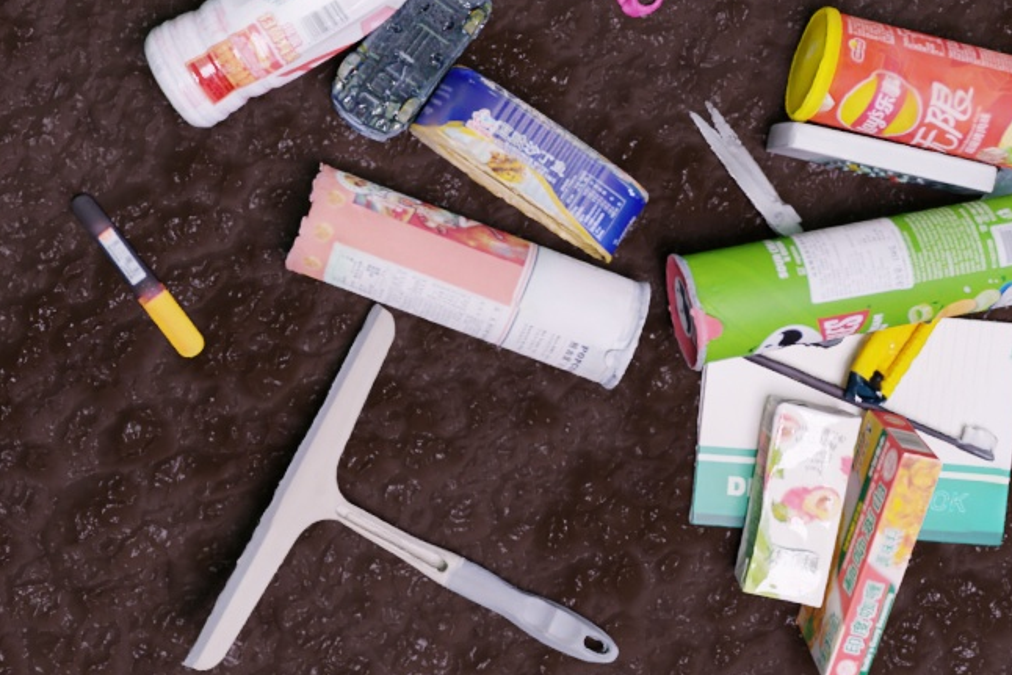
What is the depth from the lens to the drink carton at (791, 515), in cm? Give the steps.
Opposite edges: (816, 406), (778, 600)
Actual size across the view ≈ 12.5 cm
Apparent size = √((816 − 778)² + (600 − 406)²) = 198 px
Focal length ≈ 1440 px
Distance from the camera = focal length × actual size / apparent size = 1440 × 12.5 / 198 = 90.9 cm
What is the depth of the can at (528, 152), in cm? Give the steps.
Opposite edges: (430, 95), (630, 228)
Actual size across the view ≈ 14.7 cm
Apparent size = √((630 − 430)² + (228 − 95)²) = 240 px
Distance from the camera = focal length × actual size / apparent size = 1440 × 14.7 / 240 = 88.2 cm
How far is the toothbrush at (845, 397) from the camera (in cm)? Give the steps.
Opposite edges: (748, 355), (994, 457)
Actual size across the view ≈ 17.0 cm
Apparent size = √((994 − 748)² + (457 − 355)²) = 266 px
Distance from the camera = focal length × actual size / apparent size = 1440 × 17.0 / 266 = 92.0 cm
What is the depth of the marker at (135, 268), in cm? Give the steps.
Opposite edges: (79, 194), (197, 356)
Actual size across the view ≈ 12.6 cm
Apparent size = √((197 − 79)² + (356 − 194)²) = 200 px
Distance from the camera = focal length × actual size / apparent size = 1440 × 12.6 / 200 = 90.7 cm
